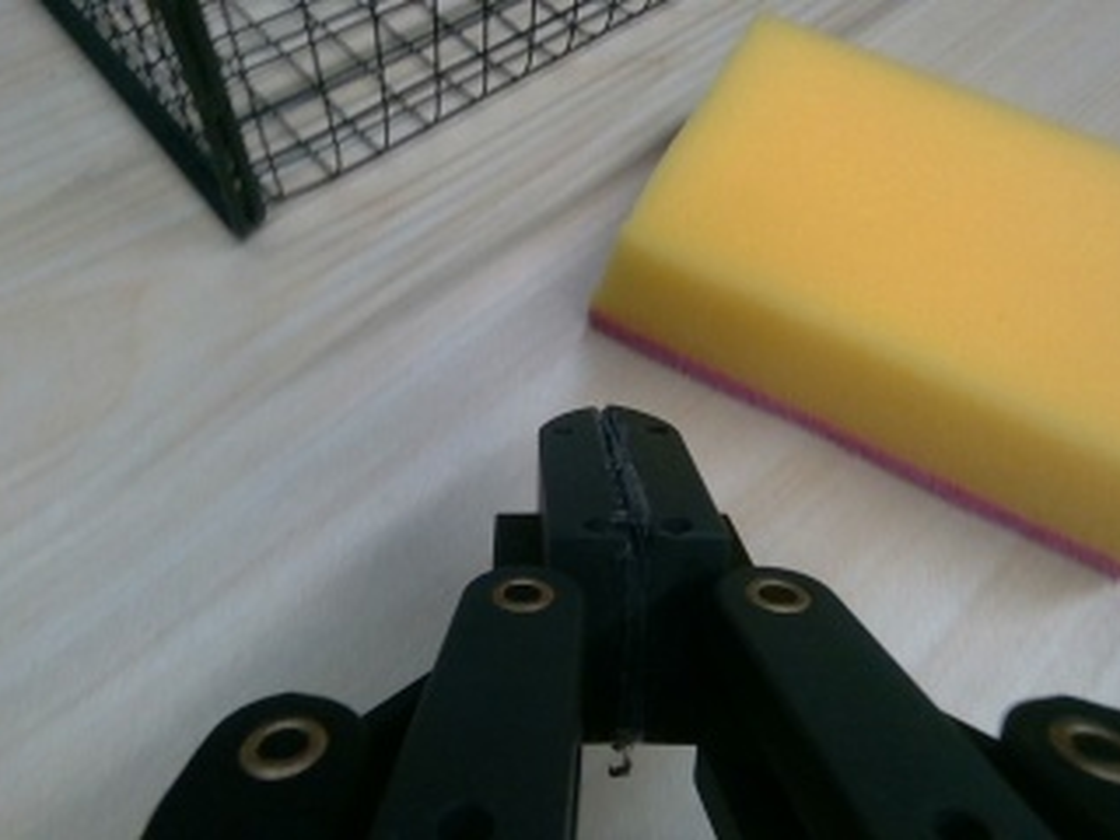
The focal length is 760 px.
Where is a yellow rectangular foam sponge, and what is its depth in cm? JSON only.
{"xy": [971, 288], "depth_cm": 12.6}
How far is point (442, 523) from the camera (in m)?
0.13
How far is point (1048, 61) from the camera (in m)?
0.20
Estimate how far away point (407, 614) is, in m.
0.13
